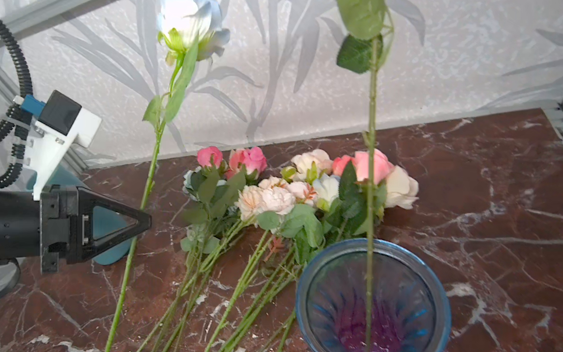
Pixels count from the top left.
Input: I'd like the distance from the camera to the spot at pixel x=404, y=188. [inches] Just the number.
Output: 19.4
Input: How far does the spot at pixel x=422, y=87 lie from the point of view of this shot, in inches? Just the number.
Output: 25.7
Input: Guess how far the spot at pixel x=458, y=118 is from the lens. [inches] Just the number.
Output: 25.3
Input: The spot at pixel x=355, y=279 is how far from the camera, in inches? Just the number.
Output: 10.4
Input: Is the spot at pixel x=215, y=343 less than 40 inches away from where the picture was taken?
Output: Yes.
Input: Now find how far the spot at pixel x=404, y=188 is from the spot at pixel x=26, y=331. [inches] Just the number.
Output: 29.9
